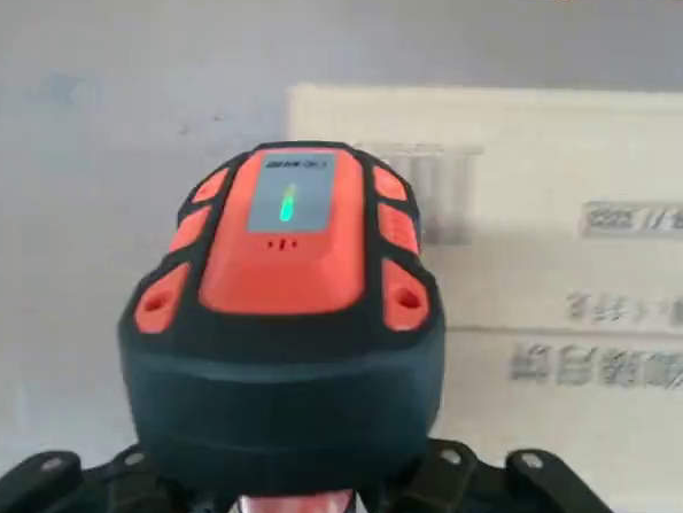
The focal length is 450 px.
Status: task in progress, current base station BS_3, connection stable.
Input: I need the actual distance from the blurred barcode seen at x=437, y=187 to pixel x=675, y=56, not the on-screen one. (Unit: centimetres)
Output: 35.9
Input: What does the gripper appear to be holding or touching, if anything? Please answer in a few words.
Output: A black and orange handheld device
Input: Ranking pixel x=675, y=56 and pixel x=602, y=181 by distance from the camera, which comes out farther?
Output: pixel x=675, y=56
Input: whats closer to the camera pixel x=356, y=107 or pixel x=110, y=241
Output: pixel x=356, y=107
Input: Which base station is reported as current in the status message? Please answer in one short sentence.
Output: The current base station is BS_3.
Input: Determine whether pixel x=145, y=39 or the blurred barcode seen at x=437, y=187 is closer to the camera.
Output: blurred barcode seen at x=437, y=187
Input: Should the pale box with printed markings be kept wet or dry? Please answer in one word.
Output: Dry
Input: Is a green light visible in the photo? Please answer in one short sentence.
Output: Yes, a green light is visible.
